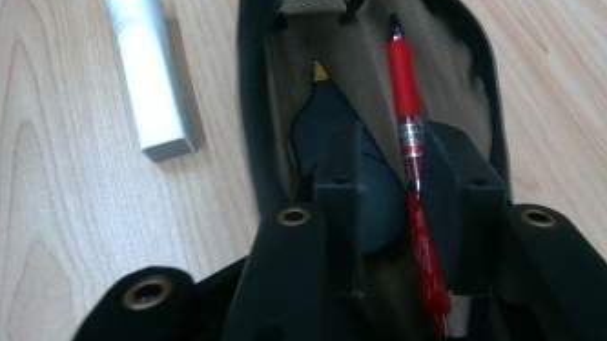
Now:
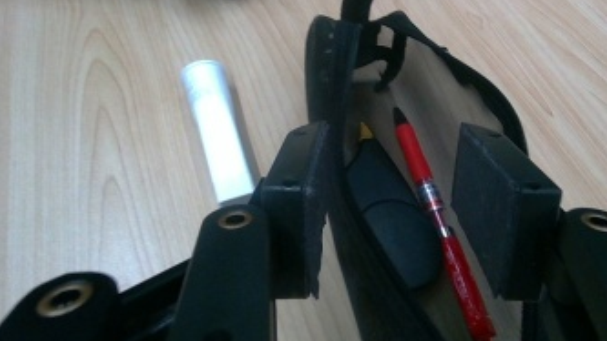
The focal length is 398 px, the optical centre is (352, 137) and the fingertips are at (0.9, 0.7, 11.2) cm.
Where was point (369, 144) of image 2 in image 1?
[324, 87]
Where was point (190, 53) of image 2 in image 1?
out of view
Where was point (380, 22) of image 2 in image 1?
out of view
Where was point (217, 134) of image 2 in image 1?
[143, 70]
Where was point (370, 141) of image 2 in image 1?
[326, 83]
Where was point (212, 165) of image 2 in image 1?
[136, 105]
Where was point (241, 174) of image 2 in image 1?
[170, 116]
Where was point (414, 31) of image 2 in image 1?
out of view
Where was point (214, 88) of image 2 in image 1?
[142, 17]
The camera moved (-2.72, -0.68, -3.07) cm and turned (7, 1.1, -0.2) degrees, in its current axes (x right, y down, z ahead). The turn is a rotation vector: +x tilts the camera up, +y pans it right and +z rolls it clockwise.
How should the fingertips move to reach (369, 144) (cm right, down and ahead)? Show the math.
Same point in image 1: (324, 87)
Lens distortion: small
Corrected for the turn = (324, 87) rotated by (-7, -1.1, 0.2) degrees = (317, 136)
Shift in x = 317 - 369 = -52 px
Pixels from centre = 317 - 352 = -35 px
Depth = (focal length · move right - pixels from centre · move ahead) / shift = (398 · (-2.72) - (-35) · (-3.07)) / (-52) = (-1082.56 - 107.45) / (-52) = -1190.01 / (-52) = 22.9 cm
Right of the camera = (x - centre x) · depth / focal length = (369 - 352) · 22.9 / 398 = 1.0 cm
Down from the camera = (y - centre y) · depth / focal length = (144 - 137) · 22.9 / 398 = 0.4 cm
Offset = (right, down, depth) - fingertips = (1.0, 0.4, 22.9) - (0.9, 0.7, 11.2) = (0.1, -0.3, 11.7) cm
Would the fingertips close on that exact spot? no
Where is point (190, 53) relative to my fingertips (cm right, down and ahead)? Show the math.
Same point in image 1: out of view, so can't triangulate
Depth by eye ≈ 26.7 cm
Right of the camera = (x - centre x) · depth / focal length = (190 - 352) · 26.7 / 398 = -10.9 cm
Down from the camera = (y - centre y) · depth / focal length = (53 - 137) · 26.7 / 398 = -5.6 cm
Offset = (right, down, depth) - fingertips = (-10.9, -5.6, 26.7) - (0.9, 0.7, 11.2) = (-11.8, -6.3, 15.5) cm
Would the fingertips close on that exact spot? no
